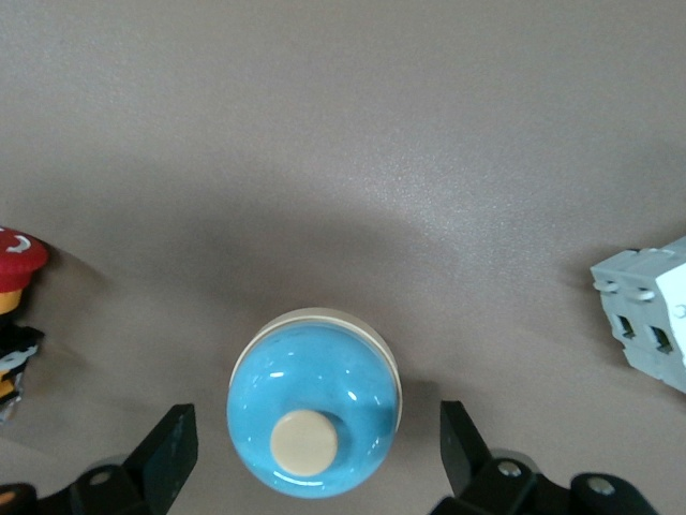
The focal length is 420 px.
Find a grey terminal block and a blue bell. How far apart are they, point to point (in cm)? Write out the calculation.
Grey terminal block: pixel (649, 311), depth ≈ 12.7 cm
Blue bell: pixel (313, 420), depth ≈ 12.0 cm
Difference across the image ≈ 10.8 cm
Depth difference = 12.7 - 12.0 = 0.7 cm
Distance = sqrt(difference across the image^2 + depth difference^2) = sqrt(10.8^2 + 0.7^2) = 10.8 cm
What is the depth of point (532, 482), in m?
0.100
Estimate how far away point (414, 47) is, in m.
0.148
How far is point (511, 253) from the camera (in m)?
0.153
